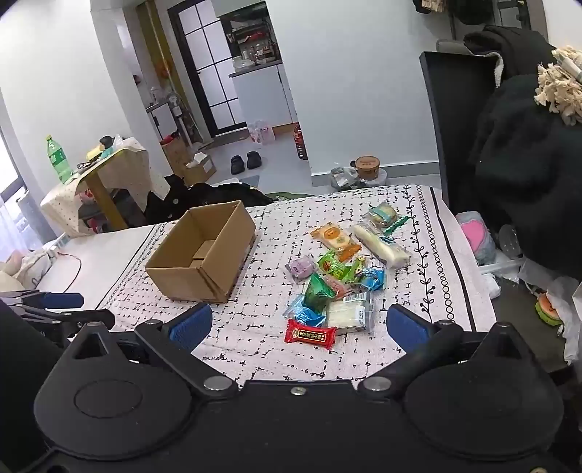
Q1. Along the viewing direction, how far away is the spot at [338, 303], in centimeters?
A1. 39.7 centimeters

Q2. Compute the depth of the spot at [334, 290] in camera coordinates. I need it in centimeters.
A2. 40.3 centimeters

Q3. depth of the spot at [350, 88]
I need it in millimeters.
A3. 1268 millimeters

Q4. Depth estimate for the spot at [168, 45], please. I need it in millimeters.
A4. 2467 millimeters

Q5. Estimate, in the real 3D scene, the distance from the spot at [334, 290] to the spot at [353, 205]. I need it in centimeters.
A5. 25.3 centimeters

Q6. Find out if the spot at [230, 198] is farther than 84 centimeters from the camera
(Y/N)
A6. Y

